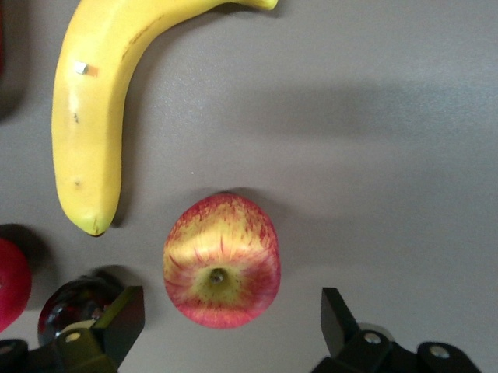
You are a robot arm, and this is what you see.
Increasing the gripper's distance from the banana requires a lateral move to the right.
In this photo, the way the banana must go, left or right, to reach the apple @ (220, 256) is right.
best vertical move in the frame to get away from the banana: down
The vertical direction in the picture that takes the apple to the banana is up.
